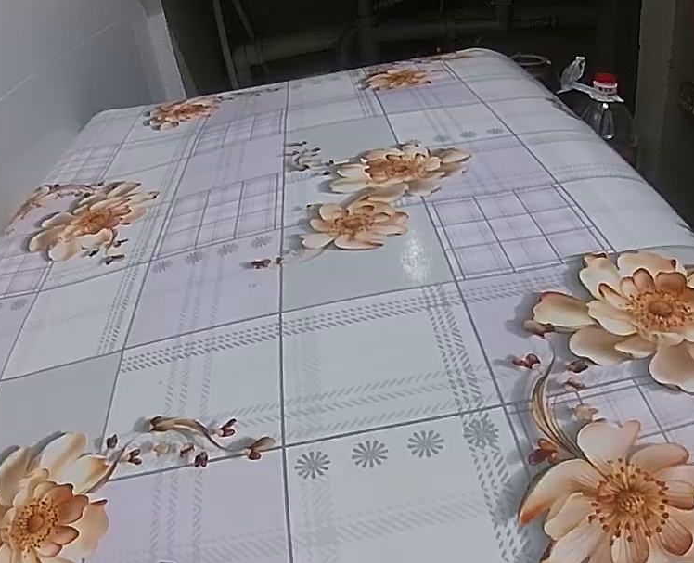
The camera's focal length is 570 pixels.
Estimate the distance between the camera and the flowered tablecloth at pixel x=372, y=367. I'd say 27.2 cm.
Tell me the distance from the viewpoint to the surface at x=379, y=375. About 26.7 cm.
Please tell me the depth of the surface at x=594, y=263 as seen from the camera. Estimated at 30.9 cm.
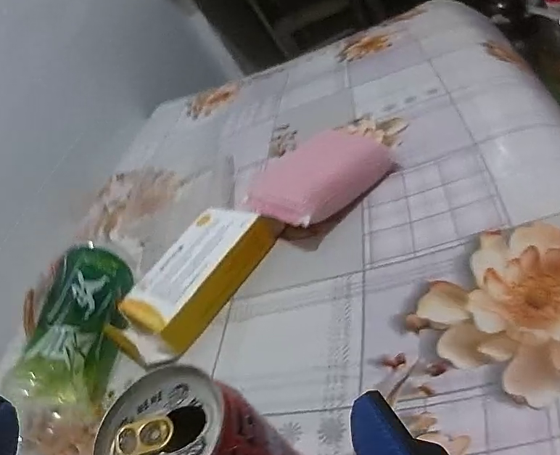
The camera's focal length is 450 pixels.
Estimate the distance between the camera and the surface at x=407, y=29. I'd say 56.8 cm.
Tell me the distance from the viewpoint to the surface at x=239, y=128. About 56.7 cm.
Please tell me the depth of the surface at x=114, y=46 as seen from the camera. Estimated at 79.4 cm.
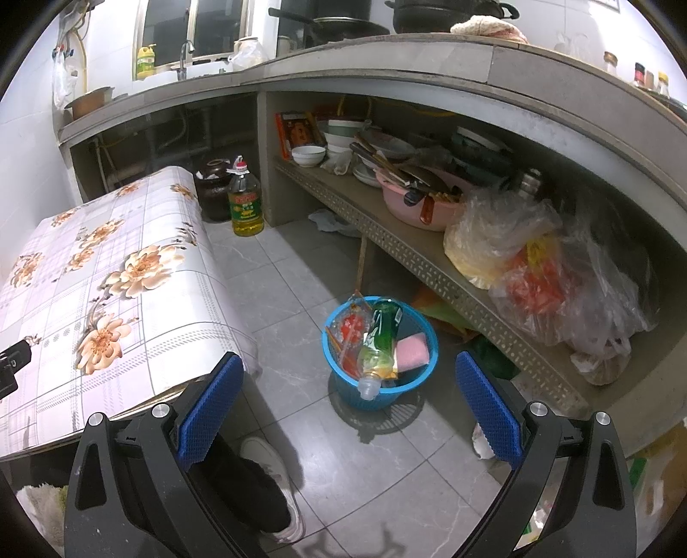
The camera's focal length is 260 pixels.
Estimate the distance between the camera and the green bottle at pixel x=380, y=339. I'd say 47.2 cm.
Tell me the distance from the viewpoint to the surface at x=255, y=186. About 105.5 cm.
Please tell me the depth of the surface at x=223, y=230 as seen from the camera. Estimated at 117.2 cm.
